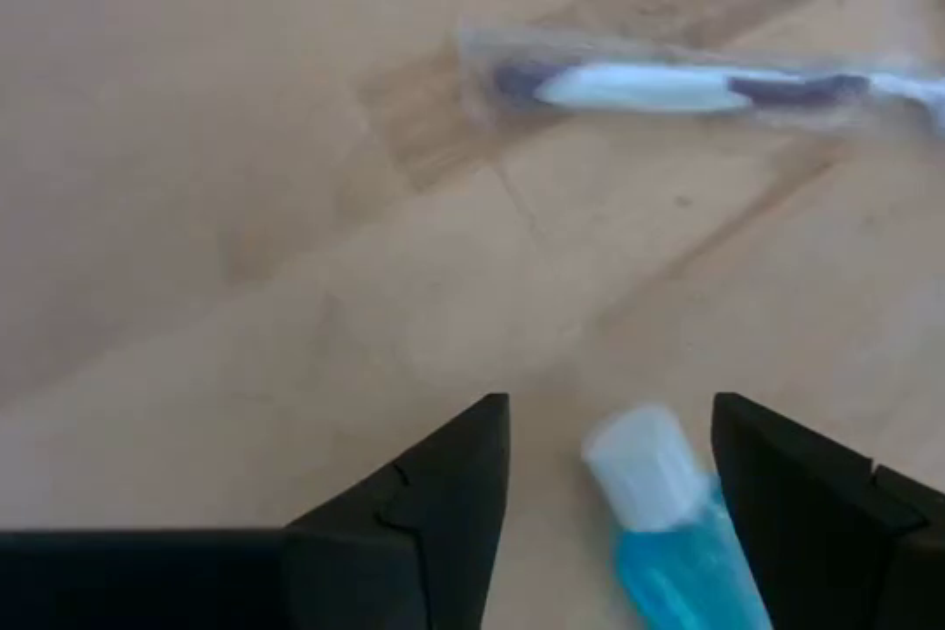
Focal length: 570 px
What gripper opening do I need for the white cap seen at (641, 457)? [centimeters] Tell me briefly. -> The physical width of the white cap seen at (641, 457) comes out to 2.1cm.
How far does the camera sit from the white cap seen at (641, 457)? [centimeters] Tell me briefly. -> Measured from the camera, the white cap seen at (641, 457) is 12.2cm away.
